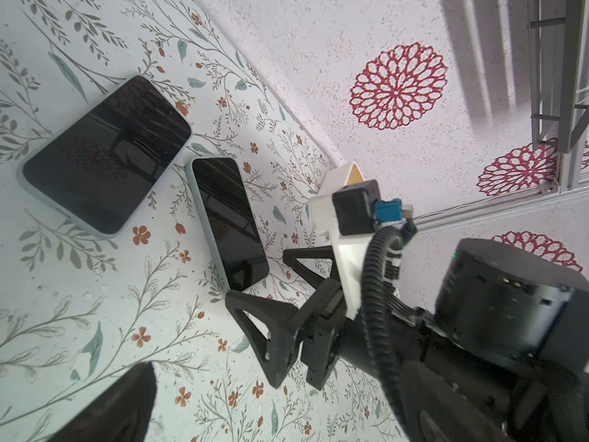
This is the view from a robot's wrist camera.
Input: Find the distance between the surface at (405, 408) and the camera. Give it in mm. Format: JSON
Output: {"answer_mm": 100}
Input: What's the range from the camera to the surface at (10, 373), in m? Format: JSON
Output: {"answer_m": 0.146}
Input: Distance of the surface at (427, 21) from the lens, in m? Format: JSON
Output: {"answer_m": 0.431}
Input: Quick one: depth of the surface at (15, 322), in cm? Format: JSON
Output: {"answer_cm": 15.2}
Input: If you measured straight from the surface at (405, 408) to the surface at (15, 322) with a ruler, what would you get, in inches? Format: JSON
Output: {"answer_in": 8.7}
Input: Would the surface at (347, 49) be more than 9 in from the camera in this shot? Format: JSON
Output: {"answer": true}
